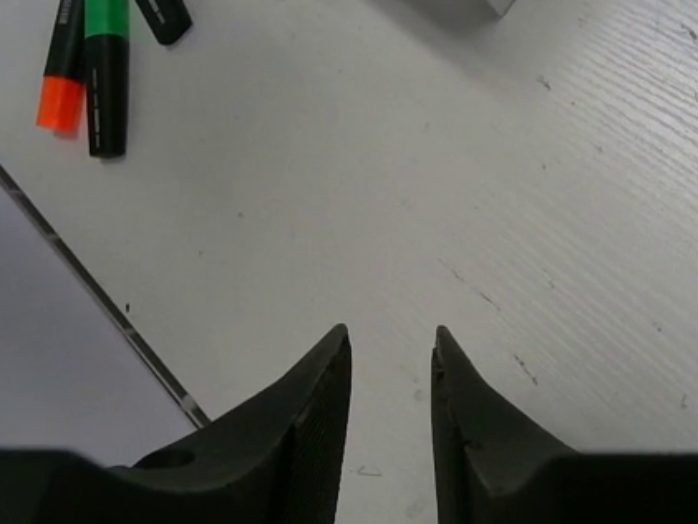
d(the spot at pixel 120,105, the spot at pixel 547,375) (cm): 30.3
depth reading for the spot at pixel 43,223 (cm): 46.0
the spot at pixel 443,213 range from camera (cm): 30.3
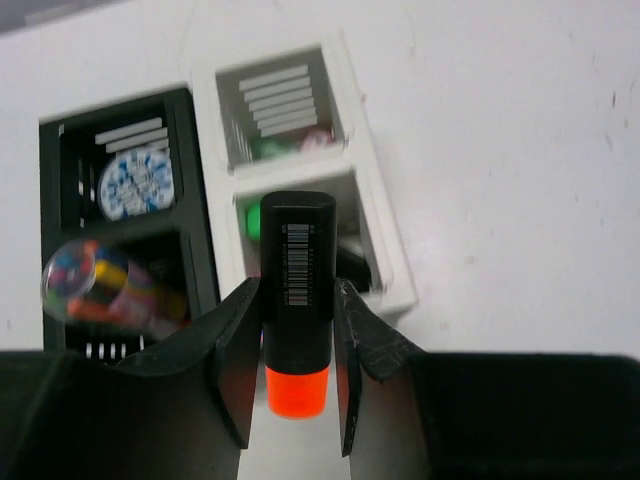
d(the spot at pixel 621,291, the spot at pixel 312,329) (cm): 31.1
depth reading for the spot at pixel 312,393 (cm): 16.0
the spot at pixel 632,187 range from camera (cm): 34.1
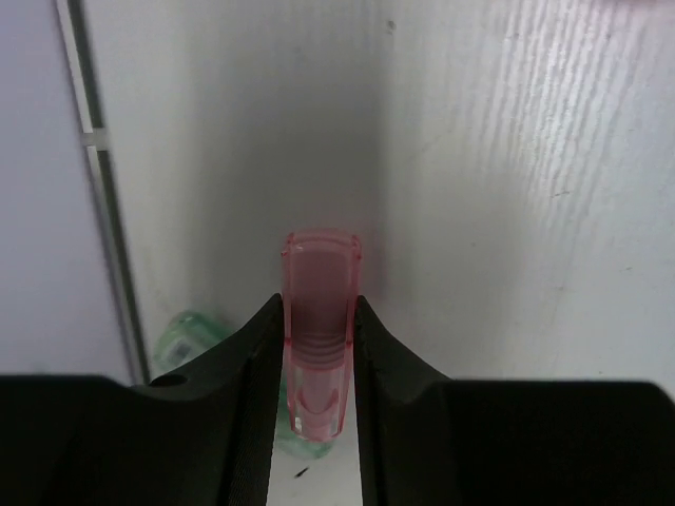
d(the spot at pixel 62,320, the spot at pixel 658,312) (cm): 23.8
depth reading for the spot at pixel 524,331 (cm): 14.7
the spot at pixel 229,472 range from camera (cm): 6.7
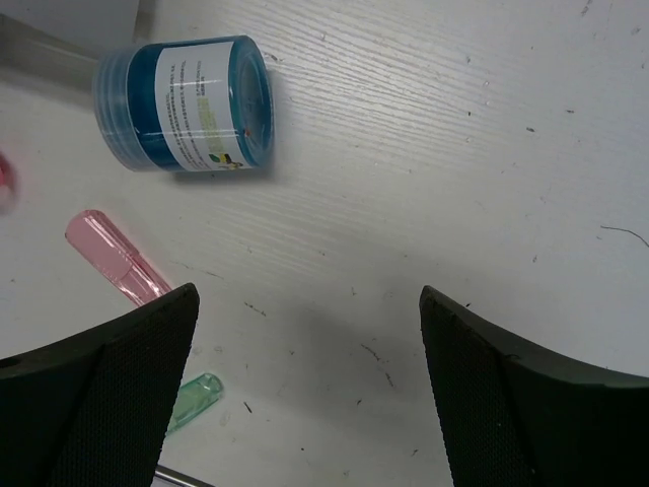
d(the spot at pixel 412,137, the spot at pixel 428,453) (cm): 20.5
depth reading for the spot at pixel 138,135 (cm): 19.0
the spot at pixel 535,461 range from camera (cm): 6.9
